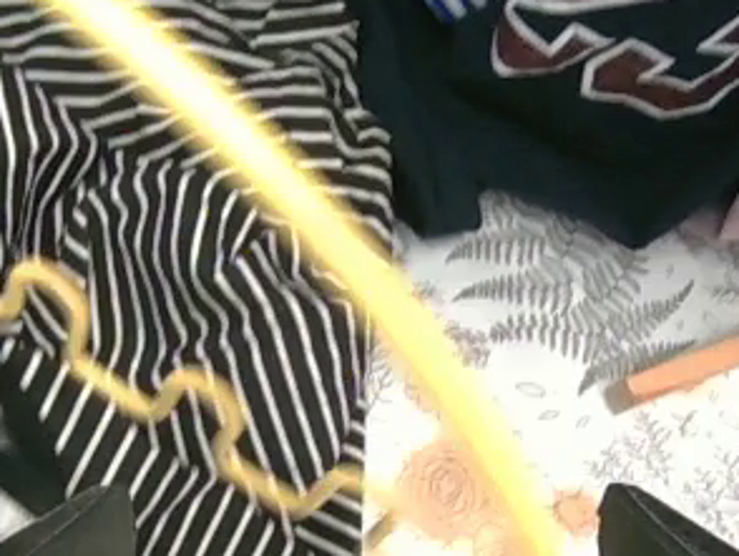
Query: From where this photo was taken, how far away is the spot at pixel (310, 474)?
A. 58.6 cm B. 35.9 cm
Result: B. 35.9 cm
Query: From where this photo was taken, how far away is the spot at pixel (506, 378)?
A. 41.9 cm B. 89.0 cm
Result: A. 41.9 cm
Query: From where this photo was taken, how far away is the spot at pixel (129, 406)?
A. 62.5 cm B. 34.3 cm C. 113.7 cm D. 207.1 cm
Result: B. 34.3 cm
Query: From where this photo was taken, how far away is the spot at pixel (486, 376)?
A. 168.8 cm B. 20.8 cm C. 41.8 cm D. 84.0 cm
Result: C. 41.8 cm
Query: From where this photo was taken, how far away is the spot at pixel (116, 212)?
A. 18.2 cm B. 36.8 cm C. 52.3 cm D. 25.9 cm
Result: B. 36.8 cm
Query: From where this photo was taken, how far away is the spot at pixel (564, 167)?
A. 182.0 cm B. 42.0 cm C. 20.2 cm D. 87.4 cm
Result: B. 42.0 cm
